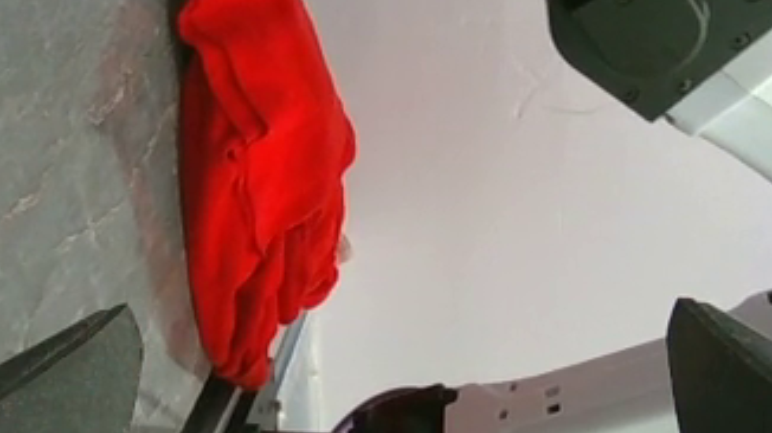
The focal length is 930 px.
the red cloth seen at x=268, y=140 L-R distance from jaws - 6.8 cm to the left.
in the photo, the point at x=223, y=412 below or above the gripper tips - Below.
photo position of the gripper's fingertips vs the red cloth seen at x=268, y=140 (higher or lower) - Lower.
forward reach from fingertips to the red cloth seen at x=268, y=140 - 23.9 cm.
